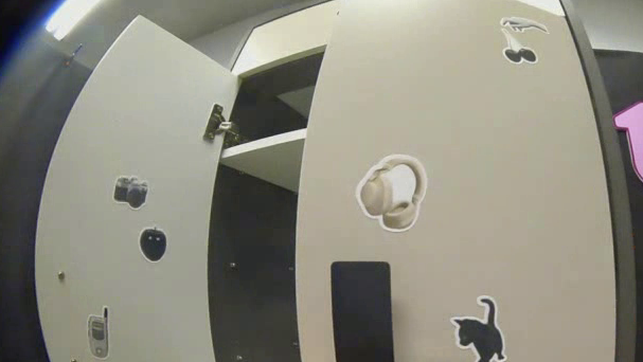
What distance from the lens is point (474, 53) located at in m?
0.286

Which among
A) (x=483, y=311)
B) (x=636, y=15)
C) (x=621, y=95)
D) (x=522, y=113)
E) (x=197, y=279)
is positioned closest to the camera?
(x=483, y=311)

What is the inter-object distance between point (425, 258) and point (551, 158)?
0.459ft

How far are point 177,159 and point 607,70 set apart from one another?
1.059 meters

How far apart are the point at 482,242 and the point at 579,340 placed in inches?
4.63

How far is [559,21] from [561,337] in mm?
377

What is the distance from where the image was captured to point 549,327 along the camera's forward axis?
180mm

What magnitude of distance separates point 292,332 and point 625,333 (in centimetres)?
59.7

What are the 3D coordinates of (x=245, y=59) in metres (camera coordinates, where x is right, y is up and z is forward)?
(-0.151, 0.237, 0.553)

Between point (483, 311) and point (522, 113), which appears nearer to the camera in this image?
point (483, 311)

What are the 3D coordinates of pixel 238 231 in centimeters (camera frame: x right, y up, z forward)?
(-14.0, -8.5, 54.7)

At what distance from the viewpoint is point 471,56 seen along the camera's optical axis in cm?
28.5

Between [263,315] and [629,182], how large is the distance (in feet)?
2.877

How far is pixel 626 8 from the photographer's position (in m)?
1.041

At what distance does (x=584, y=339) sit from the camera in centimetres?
16.5

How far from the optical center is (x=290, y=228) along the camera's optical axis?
26.70 inches

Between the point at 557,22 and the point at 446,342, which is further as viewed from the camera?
the point at 557,22

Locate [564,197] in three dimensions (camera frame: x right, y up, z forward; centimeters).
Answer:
(18.3, -0.8, 21.1)

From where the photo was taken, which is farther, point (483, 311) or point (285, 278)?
point (285, 278)

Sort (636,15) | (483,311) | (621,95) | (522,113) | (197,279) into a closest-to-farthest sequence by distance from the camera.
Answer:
1. (483,311)
2. (522,113)
3. (197,279)
4. (621,95)
5. (636,15)

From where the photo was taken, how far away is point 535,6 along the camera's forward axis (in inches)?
11.86

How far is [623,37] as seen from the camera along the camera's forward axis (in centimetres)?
99.5

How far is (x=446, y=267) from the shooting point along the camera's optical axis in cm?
22.4
